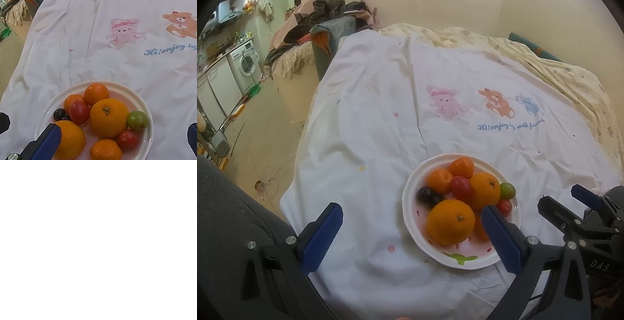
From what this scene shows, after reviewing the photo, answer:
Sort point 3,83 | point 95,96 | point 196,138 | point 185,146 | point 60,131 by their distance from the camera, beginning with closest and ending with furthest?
point 196,138
point 60,131
point 185,146
point 95,96
point 3,83

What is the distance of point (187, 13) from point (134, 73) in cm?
29.6

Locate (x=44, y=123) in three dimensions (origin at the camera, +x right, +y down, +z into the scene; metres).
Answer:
(-0.102, 0.078, 0.267)

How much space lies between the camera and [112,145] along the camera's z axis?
0.200 m

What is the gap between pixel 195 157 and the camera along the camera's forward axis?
0.158m

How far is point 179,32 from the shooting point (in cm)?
35.2

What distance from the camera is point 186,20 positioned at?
37.5 cm

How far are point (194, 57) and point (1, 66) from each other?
192.2cm

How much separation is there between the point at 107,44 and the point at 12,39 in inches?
84.20

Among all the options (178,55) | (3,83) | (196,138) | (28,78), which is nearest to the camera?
(196,138)

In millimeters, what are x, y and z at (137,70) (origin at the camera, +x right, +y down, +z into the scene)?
(82, -21, 315)

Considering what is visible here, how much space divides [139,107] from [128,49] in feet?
0.572

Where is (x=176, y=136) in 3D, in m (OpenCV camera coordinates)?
(0.112, 0.085, 0.194)

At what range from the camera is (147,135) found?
203 mm

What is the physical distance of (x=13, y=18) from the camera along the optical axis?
0.800m

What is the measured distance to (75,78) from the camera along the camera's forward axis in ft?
1.132

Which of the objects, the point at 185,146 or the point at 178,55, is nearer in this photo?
the point at 185,146

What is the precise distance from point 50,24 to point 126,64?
13.66 inches

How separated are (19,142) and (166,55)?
353 millimetres

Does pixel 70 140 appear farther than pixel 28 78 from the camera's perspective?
No

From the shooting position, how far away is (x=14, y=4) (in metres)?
0.787

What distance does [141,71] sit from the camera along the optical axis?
0.308 m

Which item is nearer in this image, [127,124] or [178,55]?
[127,124]
